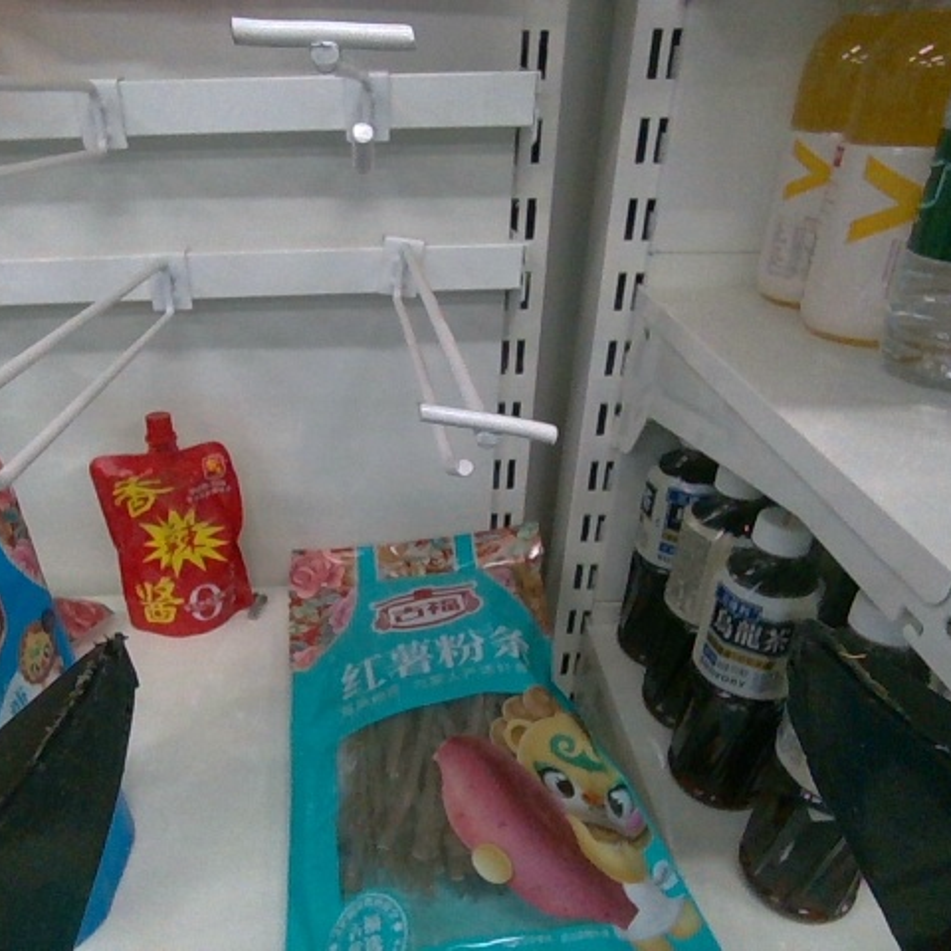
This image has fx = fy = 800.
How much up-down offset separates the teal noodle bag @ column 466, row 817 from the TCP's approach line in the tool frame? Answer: 27.8 cm down
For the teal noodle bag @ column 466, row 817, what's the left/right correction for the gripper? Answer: 3.4 cm right
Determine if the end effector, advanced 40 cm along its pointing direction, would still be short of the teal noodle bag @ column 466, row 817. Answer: no
